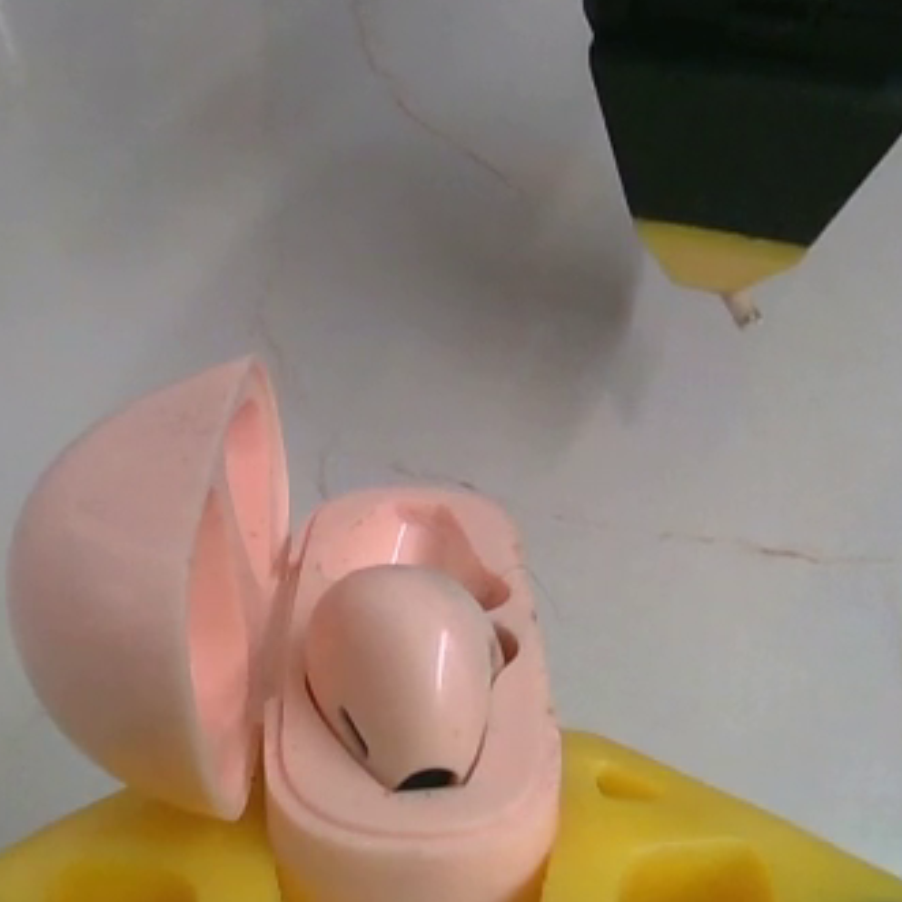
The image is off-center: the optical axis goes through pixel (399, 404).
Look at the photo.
What are the coordinates, in centimeters, of the pale pink earbud in a camera-centered frame with axes x forward, y left, z up?
(7.0, 0.0, -1.6)
